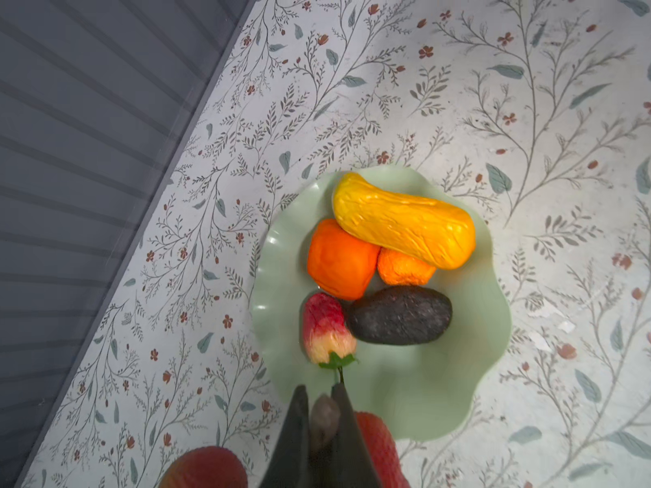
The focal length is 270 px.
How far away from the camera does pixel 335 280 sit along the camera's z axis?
248 millimetres

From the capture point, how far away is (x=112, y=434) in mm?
405

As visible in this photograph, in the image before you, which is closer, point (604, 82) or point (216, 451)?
point (216, 451)

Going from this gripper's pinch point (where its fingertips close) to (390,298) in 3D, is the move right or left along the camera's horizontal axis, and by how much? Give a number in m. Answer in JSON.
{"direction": "right", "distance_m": 0.060}

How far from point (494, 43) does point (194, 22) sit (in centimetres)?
44.2

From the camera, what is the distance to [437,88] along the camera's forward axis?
31.4 centimetres

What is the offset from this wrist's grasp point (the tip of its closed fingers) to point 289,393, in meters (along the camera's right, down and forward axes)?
(-0.031, 0.080, 0.162)

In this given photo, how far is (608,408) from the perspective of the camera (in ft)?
0.707

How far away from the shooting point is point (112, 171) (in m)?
0.430

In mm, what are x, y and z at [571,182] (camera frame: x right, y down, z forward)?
(220, -51, 251)

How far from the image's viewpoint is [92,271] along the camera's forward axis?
18.34 inches

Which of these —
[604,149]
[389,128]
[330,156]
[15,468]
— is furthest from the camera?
[15,468]

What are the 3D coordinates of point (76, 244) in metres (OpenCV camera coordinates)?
(-0.403, 0.001, 0.431)

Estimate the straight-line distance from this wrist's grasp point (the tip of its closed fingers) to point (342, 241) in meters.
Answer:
0.164

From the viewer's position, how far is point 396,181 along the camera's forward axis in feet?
0.841

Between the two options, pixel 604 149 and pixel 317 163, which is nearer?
pixel 604 149

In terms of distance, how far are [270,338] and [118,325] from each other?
0.336 metres

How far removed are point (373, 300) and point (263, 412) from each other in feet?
0.642

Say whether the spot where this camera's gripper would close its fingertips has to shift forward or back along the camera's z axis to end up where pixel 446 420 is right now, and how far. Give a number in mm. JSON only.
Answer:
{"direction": "forward", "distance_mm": 111}

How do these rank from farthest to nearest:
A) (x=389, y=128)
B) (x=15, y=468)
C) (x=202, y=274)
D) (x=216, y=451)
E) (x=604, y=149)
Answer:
(x=15, y=468)
(x=202, y=274)
(x=389, y=128)
(x=604, y=149)
(x=216, y=451)

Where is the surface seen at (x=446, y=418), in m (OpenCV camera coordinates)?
(0.089, 0.121, 0.205)

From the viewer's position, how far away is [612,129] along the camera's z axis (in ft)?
0.808

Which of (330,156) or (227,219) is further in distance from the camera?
(227,219)

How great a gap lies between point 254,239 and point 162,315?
0.623 feet

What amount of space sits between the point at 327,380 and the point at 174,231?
1.079 ft

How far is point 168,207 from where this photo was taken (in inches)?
17.68

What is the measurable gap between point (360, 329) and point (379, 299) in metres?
0.030
